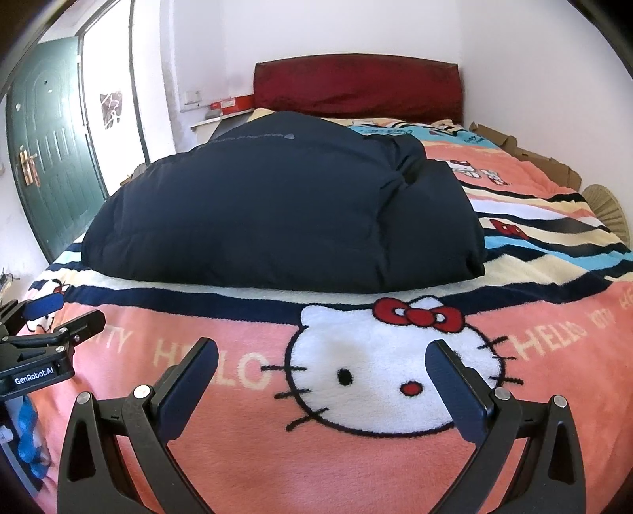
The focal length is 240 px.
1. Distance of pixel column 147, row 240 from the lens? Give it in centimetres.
20.7
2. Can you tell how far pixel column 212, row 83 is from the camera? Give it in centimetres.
123.5
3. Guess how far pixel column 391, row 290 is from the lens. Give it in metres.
0.214
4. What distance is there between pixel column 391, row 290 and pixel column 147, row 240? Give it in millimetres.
249
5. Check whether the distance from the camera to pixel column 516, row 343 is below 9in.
Yes
